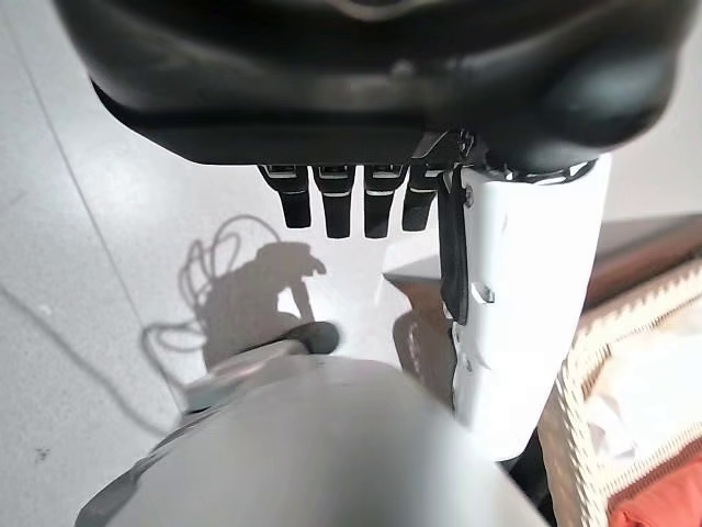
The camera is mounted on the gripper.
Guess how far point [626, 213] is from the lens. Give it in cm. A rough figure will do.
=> 76
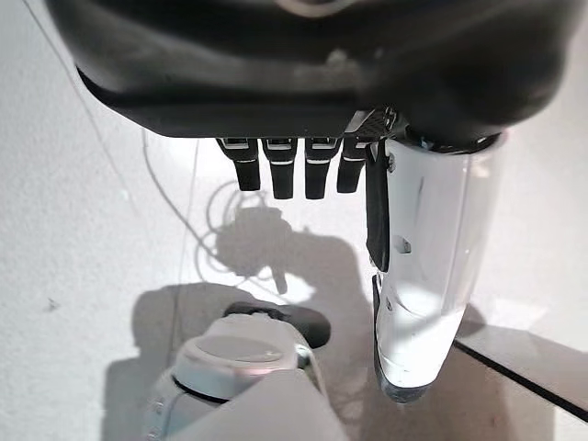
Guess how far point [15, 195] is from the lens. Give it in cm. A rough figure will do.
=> 48
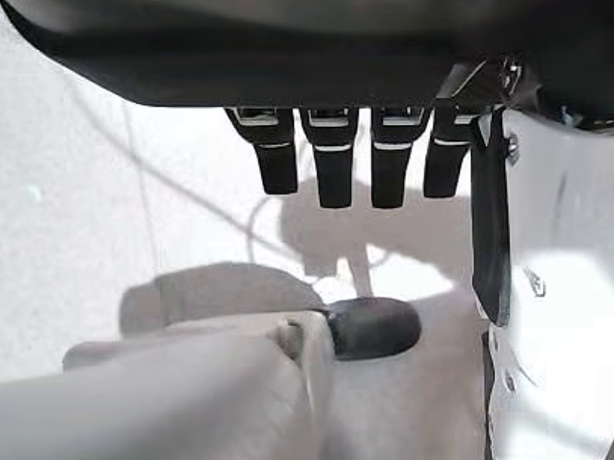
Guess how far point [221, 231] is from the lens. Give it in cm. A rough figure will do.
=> 52
